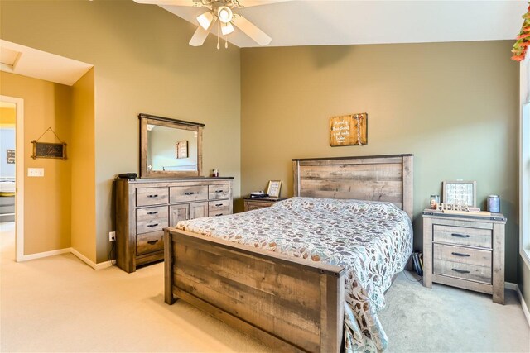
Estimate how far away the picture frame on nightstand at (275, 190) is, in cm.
450.4
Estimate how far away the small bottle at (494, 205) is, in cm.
267.8
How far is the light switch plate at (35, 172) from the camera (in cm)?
362.2
